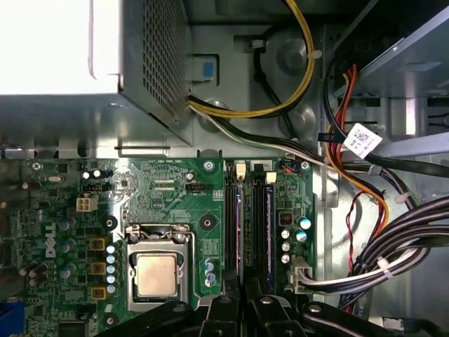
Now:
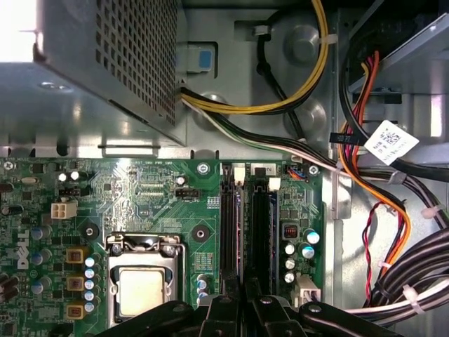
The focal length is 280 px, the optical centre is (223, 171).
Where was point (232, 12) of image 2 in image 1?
[231, 28]
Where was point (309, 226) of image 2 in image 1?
[302, 214]
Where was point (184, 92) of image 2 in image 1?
[191, 99]
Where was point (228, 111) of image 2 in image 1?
[230, 115]
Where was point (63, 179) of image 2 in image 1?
[86, 177]
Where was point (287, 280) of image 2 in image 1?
[283, 261]
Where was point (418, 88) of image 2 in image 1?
[394, 92]
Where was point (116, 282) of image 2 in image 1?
[134, 266]
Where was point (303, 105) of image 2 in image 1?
[295, 109]
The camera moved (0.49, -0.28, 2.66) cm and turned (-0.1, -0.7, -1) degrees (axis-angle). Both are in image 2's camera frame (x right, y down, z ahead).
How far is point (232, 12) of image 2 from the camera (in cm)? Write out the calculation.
Match in image 1: (231, 28)
Lens distortion: small
With the camera's turn undone = (231, 28) rotated by (0.1, 0.7, 1) degrees = (237, 28)
Disparity in y = 28 - 12 = 16 px
Pixels from centre = 28 - 171 = -143 px
Depth = (focal length · move down - pixels from centre · move ahead) / disparity = (280 · (-0.28) - (-143) · 2.66) / 16 = (-78.4 - (-380.38)) / 16 = 301.98 / 16 = 18.9 cm
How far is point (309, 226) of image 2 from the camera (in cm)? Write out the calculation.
Match in image 1: (302, 214)
Lens distortion: small
With the camera's turn undone = (302, 214) rotated by (0.1, 0.7, 1) degrees = (305, 215)
Disparity in y = 215 - 226 = -11 px
Pixels from centre = 215 - 171 = 44 px
Depth = (focal length · move down - pixels from centre · move ahead) / disparity = (280 · (-0.28) - 44 · 2.66) / (-11) = (-78.4 - 117.04) / (-11) = -195.44 / (-11) = 17.8 cm
